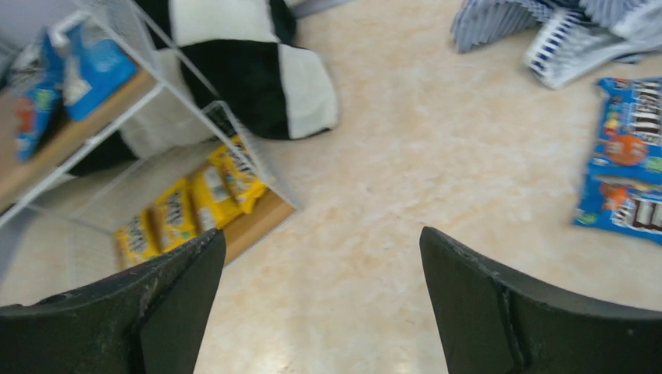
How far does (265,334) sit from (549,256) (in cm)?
31.9

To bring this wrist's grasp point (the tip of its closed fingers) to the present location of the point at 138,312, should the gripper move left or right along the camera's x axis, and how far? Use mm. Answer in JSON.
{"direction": "left", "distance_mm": 43}

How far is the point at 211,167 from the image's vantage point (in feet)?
1.688

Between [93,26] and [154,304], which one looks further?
[93,26]

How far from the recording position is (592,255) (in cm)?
31.8

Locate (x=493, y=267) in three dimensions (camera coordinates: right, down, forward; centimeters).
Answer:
(4.8, 2.3, 9.9)

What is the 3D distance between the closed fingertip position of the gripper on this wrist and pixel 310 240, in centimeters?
28.7

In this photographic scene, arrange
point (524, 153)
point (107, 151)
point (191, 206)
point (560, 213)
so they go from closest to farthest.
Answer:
1. point (560, 213)
2. point (524, 153)
3. point (191, 206)
4. point (107, 151)

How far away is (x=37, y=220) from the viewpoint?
2.250 ft

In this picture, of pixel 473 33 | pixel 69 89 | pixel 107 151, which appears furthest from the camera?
pixel 107 151

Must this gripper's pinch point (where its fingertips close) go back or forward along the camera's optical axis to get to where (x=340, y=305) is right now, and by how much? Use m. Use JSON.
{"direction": "forward", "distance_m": 0.232}

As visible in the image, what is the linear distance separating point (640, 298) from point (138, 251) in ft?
1.910

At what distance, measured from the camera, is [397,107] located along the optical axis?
476 millimetres

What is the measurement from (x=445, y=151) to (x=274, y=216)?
9.30 inches

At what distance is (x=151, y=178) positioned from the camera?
0.608m

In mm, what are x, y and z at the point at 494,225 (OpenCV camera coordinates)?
(175, 39, 361)

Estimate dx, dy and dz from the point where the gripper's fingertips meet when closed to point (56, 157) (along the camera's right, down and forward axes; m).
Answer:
(-0.211, -0.045, 0.112)

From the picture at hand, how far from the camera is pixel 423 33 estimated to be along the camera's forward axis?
524 mm

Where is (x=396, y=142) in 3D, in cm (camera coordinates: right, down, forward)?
(8.7, -6.3, 45.1)

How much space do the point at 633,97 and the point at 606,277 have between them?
0.660 ft

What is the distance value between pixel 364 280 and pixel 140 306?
32.2cm

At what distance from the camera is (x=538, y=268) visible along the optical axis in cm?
32.9

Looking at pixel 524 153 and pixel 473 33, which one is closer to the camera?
pixel 524 153

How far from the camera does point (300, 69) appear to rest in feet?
1.641

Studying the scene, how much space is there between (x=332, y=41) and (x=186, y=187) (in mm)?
348

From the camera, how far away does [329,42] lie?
23.23 inches

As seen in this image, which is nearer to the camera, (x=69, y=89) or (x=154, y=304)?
(x=154, y=304)
